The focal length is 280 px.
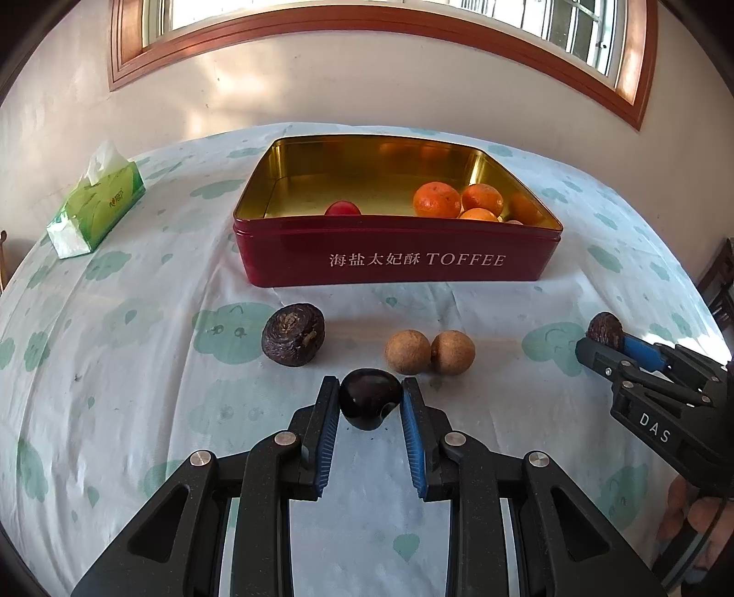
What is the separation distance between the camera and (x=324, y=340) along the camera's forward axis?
6.15 inches

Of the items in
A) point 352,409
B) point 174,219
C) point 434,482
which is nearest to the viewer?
point 434,482

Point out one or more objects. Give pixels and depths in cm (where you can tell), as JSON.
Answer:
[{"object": "green tissue pack", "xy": [96, 211]}, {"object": "red TOFFEE tin", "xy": [399, 257], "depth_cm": 17.3}, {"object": "smooth dark chestnut-like fruit", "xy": [369, 397], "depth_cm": 10.9}]

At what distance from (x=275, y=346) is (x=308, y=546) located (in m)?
0.10

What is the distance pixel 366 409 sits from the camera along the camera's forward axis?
108 mm

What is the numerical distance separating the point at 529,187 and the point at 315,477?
17.15 inches

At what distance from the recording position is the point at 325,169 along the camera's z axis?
0.936 ft

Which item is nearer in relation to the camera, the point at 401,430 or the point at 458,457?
the point at 458,457

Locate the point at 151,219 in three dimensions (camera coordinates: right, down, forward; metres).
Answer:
(-0.242, -0.102, 0.233)

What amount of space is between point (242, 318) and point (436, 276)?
13.1cm

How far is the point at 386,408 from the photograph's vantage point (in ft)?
0.36

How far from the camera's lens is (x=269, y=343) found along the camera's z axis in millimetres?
135

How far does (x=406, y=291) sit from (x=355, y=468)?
11.5 cm

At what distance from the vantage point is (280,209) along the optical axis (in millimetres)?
241

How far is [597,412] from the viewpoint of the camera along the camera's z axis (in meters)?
0.13

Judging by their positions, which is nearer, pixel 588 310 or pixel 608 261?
pixel 588 310

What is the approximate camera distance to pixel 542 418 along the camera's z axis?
0.430ft

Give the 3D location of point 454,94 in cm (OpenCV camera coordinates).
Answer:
(19.6, -49.3, 48.3)
